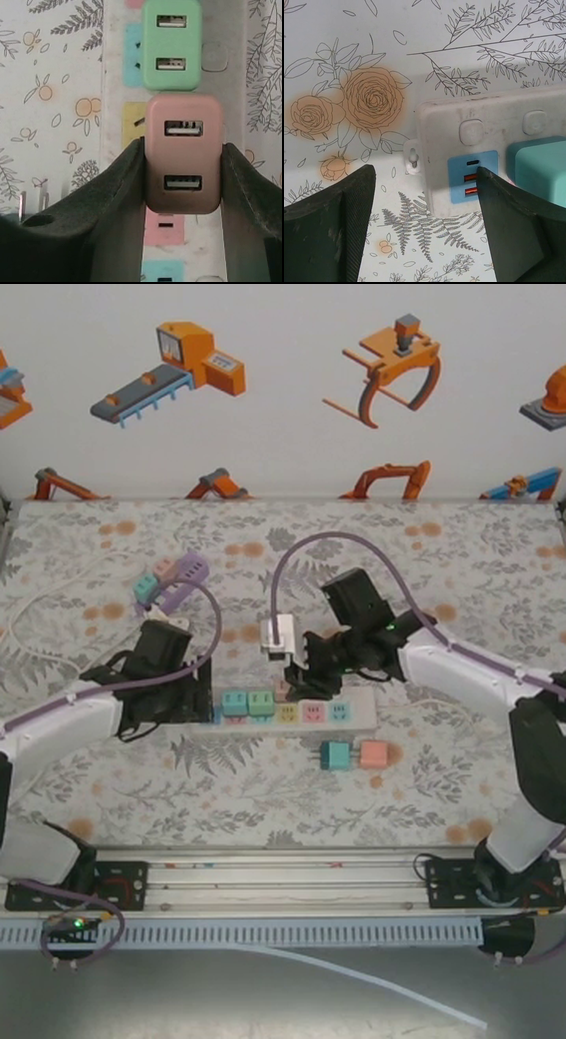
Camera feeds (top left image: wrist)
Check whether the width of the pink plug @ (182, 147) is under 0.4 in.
no
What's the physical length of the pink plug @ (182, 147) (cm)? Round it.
4 cm
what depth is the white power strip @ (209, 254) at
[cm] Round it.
21 cm
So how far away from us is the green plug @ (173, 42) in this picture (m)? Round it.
0.16 m
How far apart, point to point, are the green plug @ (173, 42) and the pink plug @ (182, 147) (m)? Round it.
0.05 m
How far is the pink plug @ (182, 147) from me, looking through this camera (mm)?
128 mm
